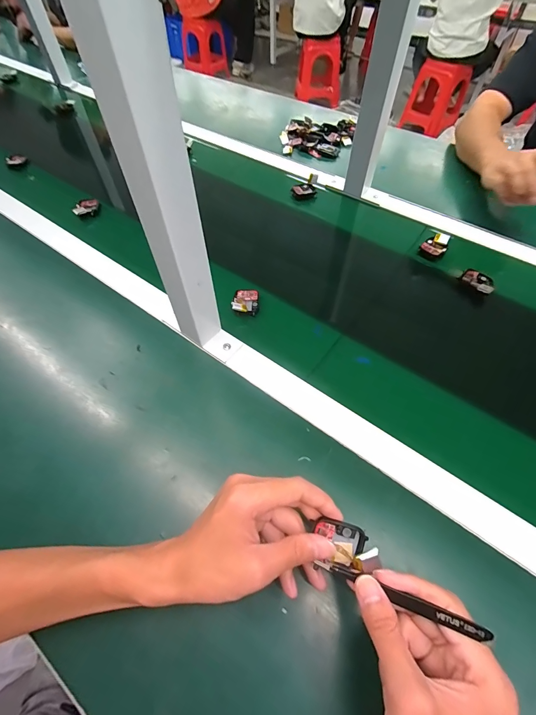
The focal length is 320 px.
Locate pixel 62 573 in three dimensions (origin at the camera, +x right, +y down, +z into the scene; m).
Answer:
(-0.155, 0.163, 0.241)

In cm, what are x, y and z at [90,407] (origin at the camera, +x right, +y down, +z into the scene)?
(-21.1, 5.9, 38.0)

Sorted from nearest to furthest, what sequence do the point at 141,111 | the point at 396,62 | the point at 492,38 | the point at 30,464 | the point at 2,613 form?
1. the point at 141,111
2. the point at 2,613
3. the point at 30,464
4. the point at 396,62
5. the point at 492,38

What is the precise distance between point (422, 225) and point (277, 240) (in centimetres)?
27.0

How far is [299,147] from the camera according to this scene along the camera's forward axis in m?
0.708

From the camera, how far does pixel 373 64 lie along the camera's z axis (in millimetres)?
469

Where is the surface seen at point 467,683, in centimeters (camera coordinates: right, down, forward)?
(12.2, 19.9, 19.6)

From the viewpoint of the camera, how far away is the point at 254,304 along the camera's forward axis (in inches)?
18.22

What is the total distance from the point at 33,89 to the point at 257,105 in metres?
1.004

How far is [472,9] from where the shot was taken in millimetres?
1745

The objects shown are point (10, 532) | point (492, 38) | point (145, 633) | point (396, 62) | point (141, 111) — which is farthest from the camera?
point (492, 38)

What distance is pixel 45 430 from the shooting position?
365 millimetres

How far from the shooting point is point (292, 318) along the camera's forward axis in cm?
48.8

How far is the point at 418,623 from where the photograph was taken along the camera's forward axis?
0.233 metres

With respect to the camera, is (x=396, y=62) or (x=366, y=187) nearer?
(x=396, y=62)

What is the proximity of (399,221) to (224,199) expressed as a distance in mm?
327

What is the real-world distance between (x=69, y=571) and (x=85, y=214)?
22.26 inches

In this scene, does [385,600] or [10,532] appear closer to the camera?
[385,600]

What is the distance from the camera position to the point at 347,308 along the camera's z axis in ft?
3.151

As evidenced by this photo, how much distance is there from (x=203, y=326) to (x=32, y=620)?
0.984 ft

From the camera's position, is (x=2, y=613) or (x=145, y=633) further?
(x=145, y=633)

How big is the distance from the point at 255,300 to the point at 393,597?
1.196ft

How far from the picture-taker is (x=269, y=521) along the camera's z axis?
0.275 meters
